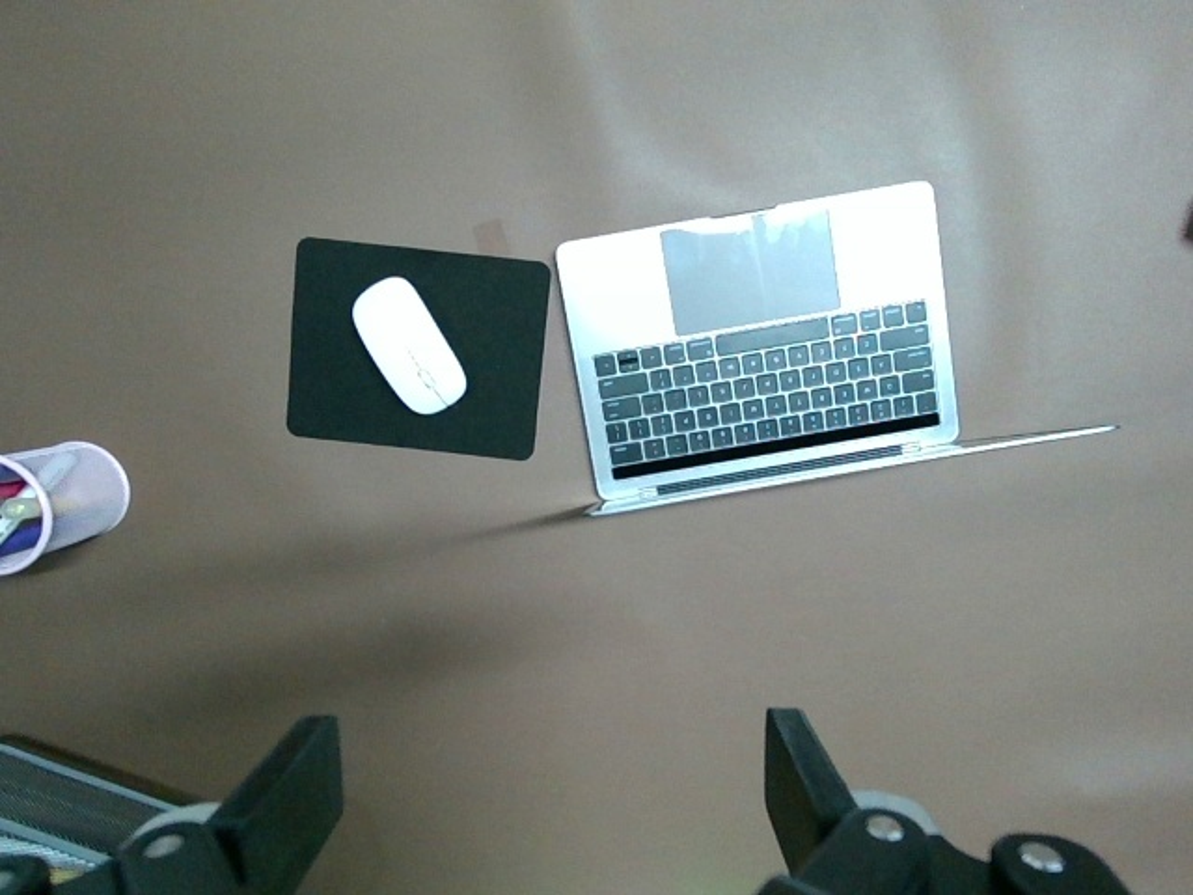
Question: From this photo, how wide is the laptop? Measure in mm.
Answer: 303

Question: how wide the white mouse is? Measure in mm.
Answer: 58

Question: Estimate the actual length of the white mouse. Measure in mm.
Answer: 112

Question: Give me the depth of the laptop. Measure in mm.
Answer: 586

